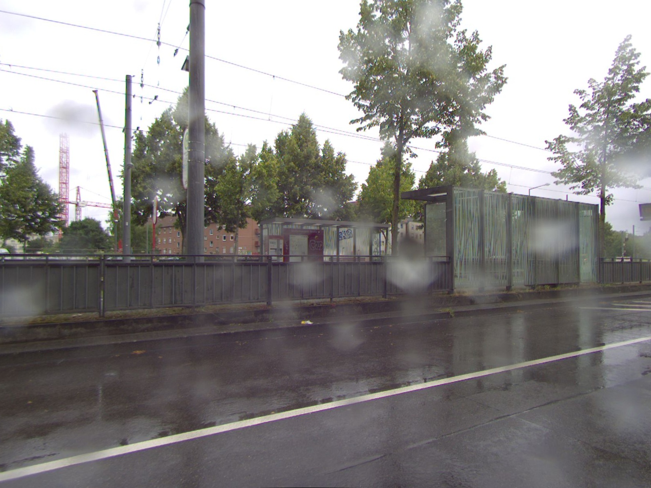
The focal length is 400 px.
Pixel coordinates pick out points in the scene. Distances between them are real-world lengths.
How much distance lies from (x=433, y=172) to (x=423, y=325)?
37.8 m

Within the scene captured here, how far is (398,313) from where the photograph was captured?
8472 millimetres

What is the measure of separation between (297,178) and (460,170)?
20.5 m

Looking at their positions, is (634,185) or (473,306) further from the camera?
(634,185)

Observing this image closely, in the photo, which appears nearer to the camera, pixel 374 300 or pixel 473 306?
pixel 374 300

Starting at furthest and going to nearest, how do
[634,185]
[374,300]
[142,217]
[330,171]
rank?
1. [330,171]
2. [142,217]
3. [634,185]
4. [374,300]

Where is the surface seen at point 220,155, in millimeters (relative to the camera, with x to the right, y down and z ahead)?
(-7649, -6180, 28944)

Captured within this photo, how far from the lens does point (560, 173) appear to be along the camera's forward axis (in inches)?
623

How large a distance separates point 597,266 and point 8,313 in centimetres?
1652

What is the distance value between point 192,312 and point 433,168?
142 ft

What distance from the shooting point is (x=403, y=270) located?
31.2 feet

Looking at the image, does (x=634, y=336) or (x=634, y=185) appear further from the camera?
(x=634, y=185)

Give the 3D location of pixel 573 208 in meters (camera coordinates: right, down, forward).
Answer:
(8.17, -1.14, 13.54)

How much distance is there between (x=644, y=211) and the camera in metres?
19.8

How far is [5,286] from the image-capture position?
5455 millimetres

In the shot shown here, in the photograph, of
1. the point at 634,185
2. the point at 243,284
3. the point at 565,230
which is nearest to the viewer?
the point at 243,284

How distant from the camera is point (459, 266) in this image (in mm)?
10522

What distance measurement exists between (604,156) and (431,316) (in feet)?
37.5

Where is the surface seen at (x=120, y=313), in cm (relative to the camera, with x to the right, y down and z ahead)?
(-323, 105, 619)

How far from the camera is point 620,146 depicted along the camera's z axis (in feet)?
46.0

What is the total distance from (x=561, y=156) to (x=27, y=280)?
57.8 feet

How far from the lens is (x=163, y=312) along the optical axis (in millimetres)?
6434

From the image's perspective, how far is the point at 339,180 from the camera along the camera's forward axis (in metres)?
33.9
